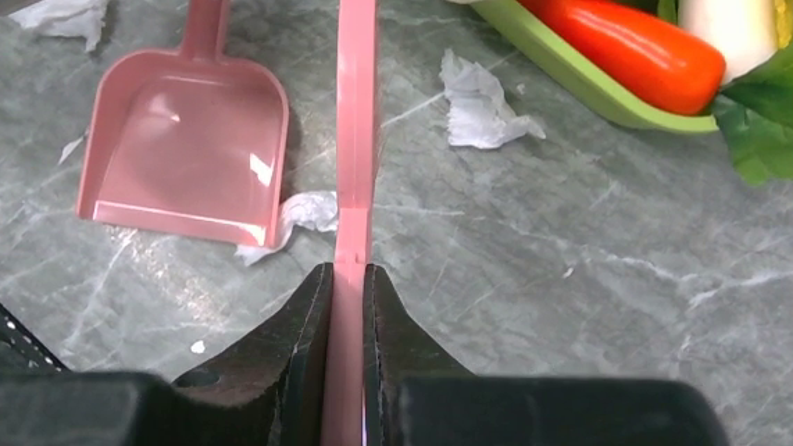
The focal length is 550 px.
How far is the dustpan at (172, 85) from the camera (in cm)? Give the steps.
True size ≈ 13.4 cm
Endpoints: (106, 75), (287, 103)
Size in pixels = √((287 − 106)² + (103 − 75)²) = 183 px
Distance from the camera = focal length × true size / size in pixels = 550 × 13.4 / 183 = 40.3 cm
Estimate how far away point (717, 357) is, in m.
0.368
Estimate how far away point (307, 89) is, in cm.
40.6
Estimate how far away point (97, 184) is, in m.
0.400
